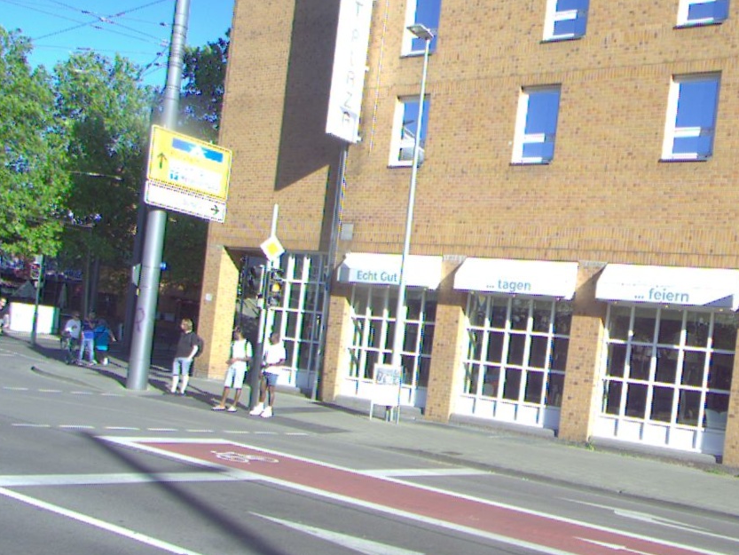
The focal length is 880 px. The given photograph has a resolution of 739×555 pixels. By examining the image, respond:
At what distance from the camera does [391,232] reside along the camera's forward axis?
23.1 meters

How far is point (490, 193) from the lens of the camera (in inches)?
833

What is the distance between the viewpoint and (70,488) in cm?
870

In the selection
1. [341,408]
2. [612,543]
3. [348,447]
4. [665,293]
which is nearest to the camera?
[612,543]

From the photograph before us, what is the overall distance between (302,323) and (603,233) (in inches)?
388

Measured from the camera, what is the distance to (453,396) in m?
21.2

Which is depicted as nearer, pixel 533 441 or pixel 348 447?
pixel 348 447

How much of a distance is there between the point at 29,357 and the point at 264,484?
24091 millimetres

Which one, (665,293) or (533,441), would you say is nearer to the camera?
(665,293)

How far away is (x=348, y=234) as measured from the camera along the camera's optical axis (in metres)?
27.4

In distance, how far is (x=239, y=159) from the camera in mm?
27820

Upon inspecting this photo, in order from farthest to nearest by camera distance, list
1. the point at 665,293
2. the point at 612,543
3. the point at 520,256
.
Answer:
1. the point at 520,256
2. the point at 665,293
3. the point at 612,543

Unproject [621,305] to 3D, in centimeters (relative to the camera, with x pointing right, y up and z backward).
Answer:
(543, -52, -1854)

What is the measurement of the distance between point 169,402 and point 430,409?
5.92 m

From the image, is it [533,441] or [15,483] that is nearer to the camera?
[15,483]

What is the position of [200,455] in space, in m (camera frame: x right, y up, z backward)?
(-2.19, -2.29, -12.13)

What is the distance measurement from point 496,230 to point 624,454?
239 inches

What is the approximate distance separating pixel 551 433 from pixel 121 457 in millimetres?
10509

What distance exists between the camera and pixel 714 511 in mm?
11632

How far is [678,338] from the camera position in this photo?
19078 mm

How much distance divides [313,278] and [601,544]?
17412 millimetres

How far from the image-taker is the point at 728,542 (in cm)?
957

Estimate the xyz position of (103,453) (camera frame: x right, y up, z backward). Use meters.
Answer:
(-3.19, -2.10, -11.47)
